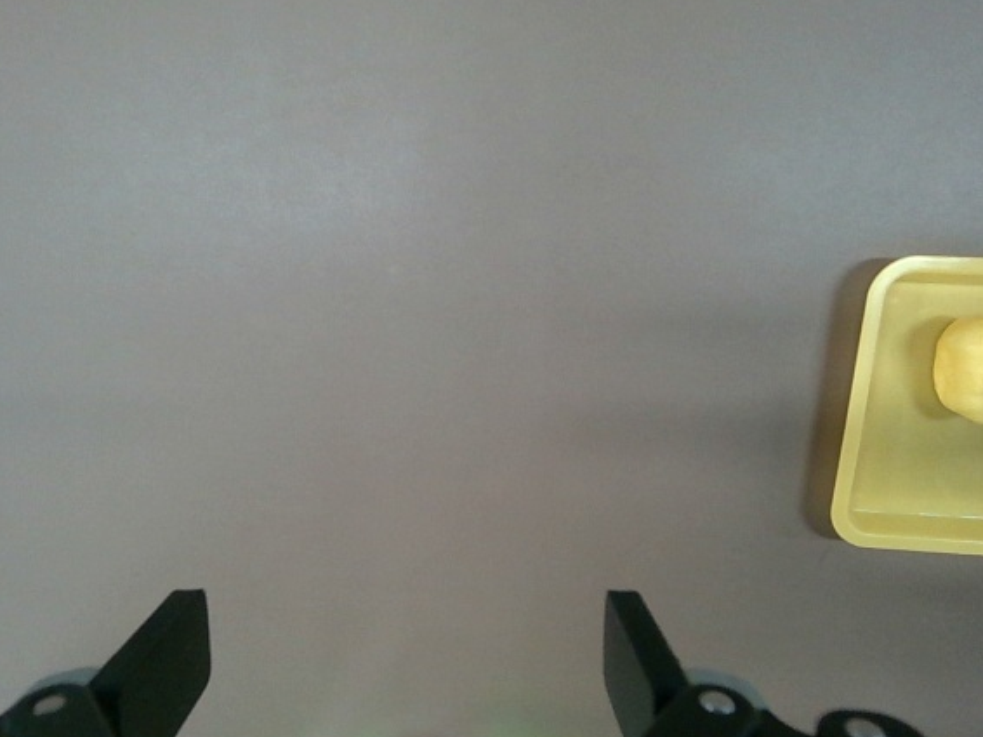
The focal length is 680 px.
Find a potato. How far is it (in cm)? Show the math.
Pixel: (969, 369)
Opposite edges: (966, 318), (966, 418)
Span in the image = 418 - 318 = 100 px
Physical span ≈ 8.2 cm
Depth = focal length · physical span / span in the image = 680 · 8.2 / 100 = 55.8 cm
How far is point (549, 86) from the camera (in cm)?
57.4
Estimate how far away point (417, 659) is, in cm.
69.8
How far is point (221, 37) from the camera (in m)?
0.591
